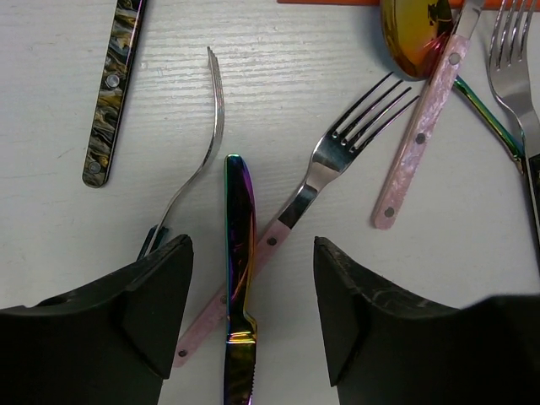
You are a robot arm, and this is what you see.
[request] What is the distance that the fingertips are from the gold-bowled spoon seen at (413, 38)? (in centimeters) Leave out the unit.
[reply] 13.3
[request] Under 6cm from my fingertips to the dark-handled spoon seen at (114, 84)?
[reply] no
[request] Along the tool's pointing axis, how far past the tip is the iridescent knife seen at (238, 219)? (in centimeters) Leave out the unit.
[reply] 2.8
[request] What is the depth value of the silver fork seen at (212, 147)? (in centimeters) Leave out the unit.
[reply] 18.8
[request] Estimate the left/right move needed to align the gripper with the iridescent knife seen at (238, 219). (in centimeters) Leave out the unit. Count right as positive.
[reply] -0.9
[request] Which direction and how far sideways to align the fingertips with the silver fork seen at (212, 147)? (in centimeters) Leave out the unit. Count right as positive.
[reply] -2.4
